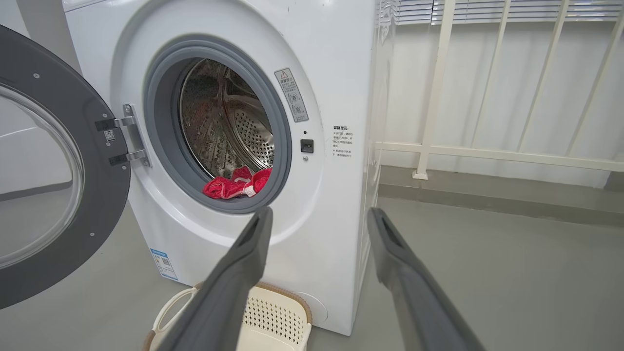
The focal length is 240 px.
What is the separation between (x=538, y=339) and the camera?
558 mm

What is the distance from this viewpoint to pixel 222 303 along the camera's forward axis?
66 millimetres

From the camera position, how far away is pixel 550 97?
1.026 meters

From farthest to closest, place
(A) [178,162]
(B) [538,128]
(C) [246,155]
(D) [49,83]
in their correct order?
1. (B) [538,128]
2. (C) [246,155]
3. (A) [178,162]
4. (D) [49,83]

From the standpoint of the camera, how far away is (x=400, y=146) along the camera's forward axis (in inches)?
50.65

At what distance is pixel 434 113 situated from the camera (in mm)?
1171

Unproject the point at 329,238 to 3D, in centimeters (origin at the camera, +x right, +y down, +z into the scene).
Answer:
(3.5, 8.2, 45.4)

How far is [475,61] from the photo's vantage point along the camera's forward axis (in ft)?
3.630

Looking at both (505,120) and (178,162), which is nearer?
(178,162)

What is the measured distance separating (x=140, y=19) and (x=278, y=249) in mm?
499

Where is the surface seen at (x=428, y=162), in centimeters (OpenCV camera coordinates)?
(68.7, -19.5, 139.3)

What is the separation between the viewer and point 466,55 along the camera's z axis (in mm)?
1110

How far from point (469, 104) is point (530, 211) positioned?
58.5cm

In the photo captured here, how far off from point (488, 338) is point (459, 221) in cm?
56.9

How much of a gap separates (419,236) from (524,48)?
98.0 cm

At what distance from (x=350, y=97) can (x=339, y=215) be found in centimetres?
19.6

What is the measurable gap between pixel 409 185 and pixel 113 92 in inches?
46.97

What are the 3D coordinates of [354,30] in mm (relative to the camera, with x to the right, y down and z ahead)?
(55, -208, 297)

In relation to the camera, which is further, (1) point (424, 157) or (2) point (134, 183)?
(1) point (424, 157)

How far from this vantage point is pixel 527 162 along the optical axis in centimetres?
109.6

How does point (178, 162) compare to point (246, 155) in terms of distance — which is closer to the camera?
point (178, 162)

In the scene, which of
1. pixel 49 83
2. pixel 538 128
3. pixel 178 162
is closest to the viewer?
pixel 49 83

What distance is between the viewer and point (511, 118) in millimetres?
1136
